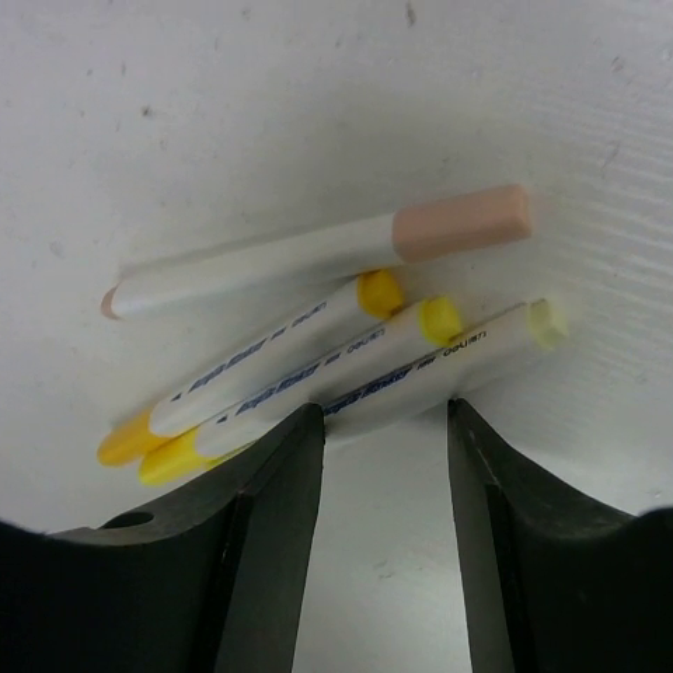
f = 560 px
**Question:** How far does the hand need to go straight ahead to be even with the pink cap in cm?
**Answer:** 1.5 cm

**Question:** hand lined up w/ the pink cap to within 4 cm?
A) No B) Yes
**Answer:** A

